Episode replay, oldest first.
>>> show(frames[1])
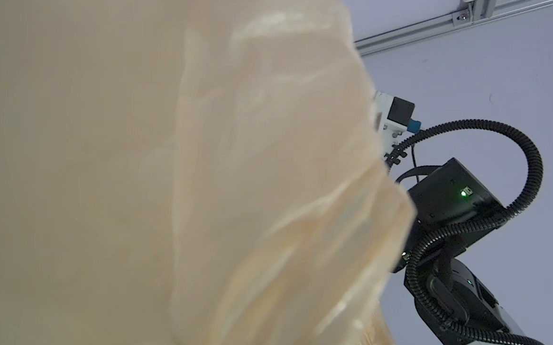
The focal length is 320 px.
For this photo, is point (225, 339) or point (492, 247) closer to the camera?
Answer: Point (225, 339)
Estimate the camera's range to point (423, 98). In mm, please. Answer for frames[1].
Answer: 766 mm
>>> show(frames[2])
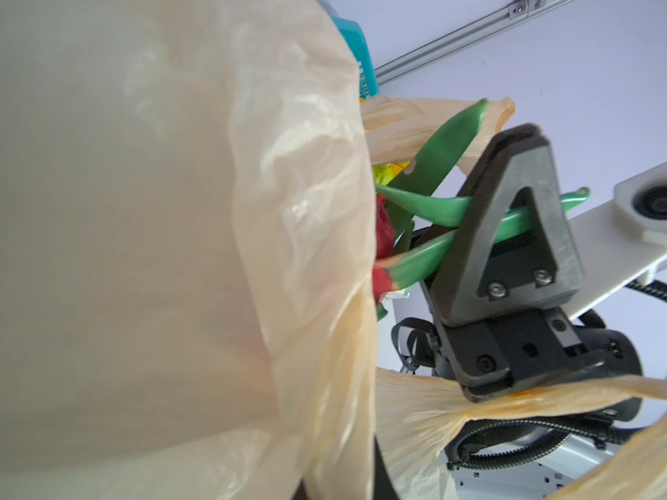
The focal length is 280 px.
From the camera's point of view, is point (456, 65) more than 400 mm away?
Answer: Yes
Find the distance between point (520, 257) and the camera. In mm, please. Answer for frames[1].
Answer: 706 mm
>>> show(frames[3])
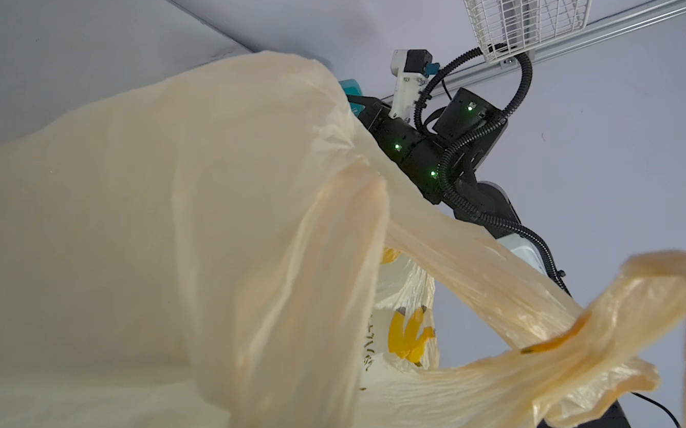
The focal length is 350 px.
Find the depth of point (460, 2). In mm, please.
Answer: 555 mm
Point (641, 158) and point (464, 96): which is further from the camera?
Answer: Point (641, 158)
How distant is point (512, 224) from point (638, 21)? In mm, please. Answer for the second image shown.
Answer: 706 mm
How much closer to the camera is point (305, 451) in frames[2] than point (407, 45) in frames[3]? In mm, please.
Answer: 582 mm
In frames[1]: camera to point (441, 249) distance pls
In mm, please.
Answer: 374 mm
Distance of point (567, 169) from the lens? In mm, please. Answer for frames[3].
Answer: 745 mm
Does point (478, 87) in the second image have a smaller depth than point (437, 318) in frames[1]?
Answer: No
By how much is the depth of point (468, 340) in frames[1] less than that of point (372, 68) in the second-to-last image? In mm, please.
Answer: 128 mm
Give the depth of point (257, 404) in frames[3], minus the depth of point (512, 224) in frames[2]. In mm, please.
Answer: -39 mm
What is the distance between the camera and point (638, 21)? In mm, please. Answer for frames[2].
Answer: 475 mm
